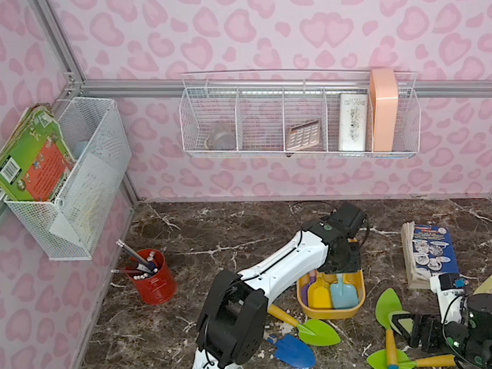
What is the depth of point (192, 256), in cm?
110.3
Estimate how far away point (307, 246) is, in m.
0.69
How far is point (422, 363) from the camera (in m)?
0.90
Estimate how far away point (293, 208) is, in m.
1.21
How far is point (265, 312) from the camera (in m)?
0.58
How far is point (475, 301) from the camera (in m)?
0.64
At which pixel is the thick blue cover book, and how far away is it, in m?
(429, 250), 1.073 m
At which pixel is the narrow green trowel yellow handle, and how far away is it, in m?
(389, 302), 0.985 m
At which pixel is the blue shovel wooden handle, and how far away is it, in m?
(291, 349), 0.918 m
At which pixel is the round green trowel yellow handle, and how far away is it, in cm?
(379, 359), 89.4 cm
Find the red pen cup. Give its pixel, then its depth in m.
(147, 268), 0.974 m
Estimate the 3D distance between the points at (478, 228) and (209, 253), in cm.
78.8
